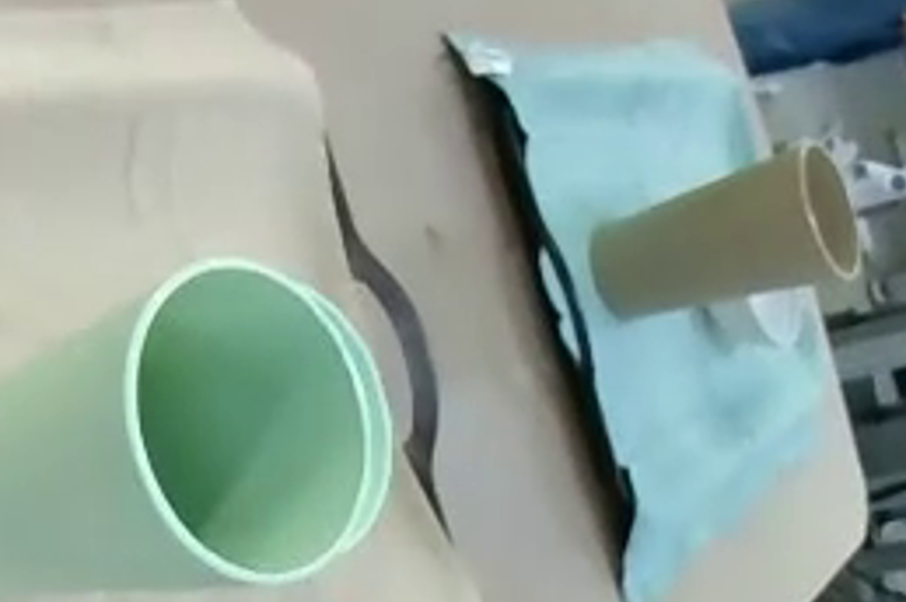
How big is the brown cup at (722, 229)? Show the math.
True size: about 17.0 cm
Edge pixels: (593, 255), (847, 206)
Size in the image = sqrt((847 - 593)^2 + (255 - 206)^2) = 259 px
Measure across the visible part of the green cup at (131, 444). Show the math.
True size: about 7.4 cm
Edge pixels: (123, 308), (140, 591)
Size in the image = sqrt((140 - 123)^2 + (591 - 308)^2) = 284 px
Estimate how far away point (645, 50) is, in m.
0.922
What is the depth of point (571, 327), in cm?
76.3
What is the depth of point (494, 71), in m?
0.745
